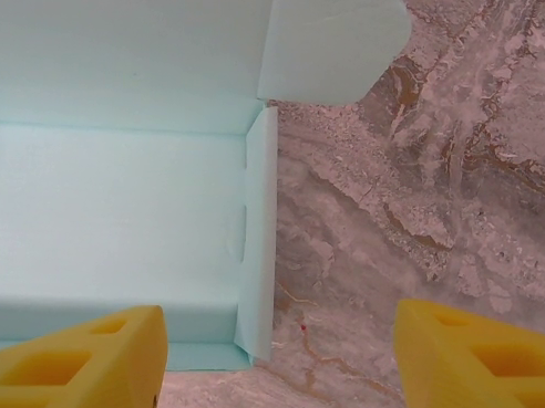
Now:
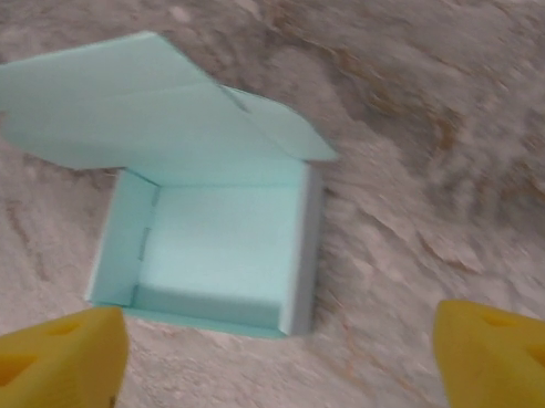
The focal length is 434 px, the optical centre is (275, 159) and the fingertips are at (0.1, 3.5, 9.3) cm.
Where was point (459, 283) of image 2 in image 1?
[430, 261]
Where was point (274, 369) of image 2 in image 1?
[202, 400]
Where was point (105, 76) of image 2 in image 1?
out of view
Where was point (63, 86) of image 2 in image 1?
out of view
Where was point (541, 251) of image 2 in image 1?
[504, 224]
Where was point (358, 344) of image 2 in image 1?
[320, 347]
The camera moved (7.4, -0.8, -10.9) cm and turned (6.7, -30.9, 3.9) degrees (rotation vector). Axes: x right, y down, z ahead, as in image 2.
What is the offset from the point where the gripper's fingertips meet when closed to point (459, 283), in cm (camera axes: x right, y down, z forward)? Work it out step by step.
Same point in image 1: (430, 261)
Lens distortion: small
With the camera's turn undone = (430, 261) rotated by (-6.7, 30.9, -3.9) degrees = (838, 357)
Parallax in x = 838 − 459 = 379 px
Pixels from centre = 838 − 275 = 563 px
Depth = (focal length × move right − pixels from centre × move ahead) / parallax = (434 × 7.4 − 563 × (-10.9)) / 379 = (3211.6 − (-6136.7)) / 379 = 9348.3 / 379 = 24.7 cm
Right of the camera = (x − centre x) × depth / focal length = (459 − 275) × 24.7 / 434 = 10.5 cm
Down from the camera = (y − centre y) × depth / focal length = (283 − 159) × 24.7 / 434 = 7.1 cm
Offset = (right, down, depth) − fingertips = (10.5, 7.1, 24.7) − (0.1, 3.5, 9.3) = (10.4, 3.6, 15.4) cm
Would closing now pinch that exact spot? no
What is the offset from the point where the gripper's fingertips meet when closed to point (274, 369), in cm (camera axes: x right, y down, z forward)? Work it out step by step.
Same point in image 1: (202, 400)
Lens distortion: small
With the camera's turn undone = (202, 400) rotated by (-6.7, 30.9, -3.9) degrees = (471, 490)
Parallax in x = 471 − 274 = 197 px
Pixels from centre = 471 − 275 = 196 px
Depth = (focal length × move right − pixels from centre × move ahead) / parallax = (434 × 7.4 − 196 × (-10.9)) / 197 = (3211.6 − (-2136.4)) / 197 = 5348 / 197 = 27.1 cm
Right of the camera = (x − centre x) × depth / focal length = (274 − 275) × 27.1 / 434 = -0.1 cm
Down from the camera = (y − centre y) × depth / focal length = (369 − 159) × 27.1 / 434 = 13.1 cm
Offset = (right, down, depth) − fingertips = (-0.1, 13.1, 27.1) − (0.1, 3.5, 9.3) = (-0.2, 9.6, 17.8) cm
Would closing now pinch that exact spot? no
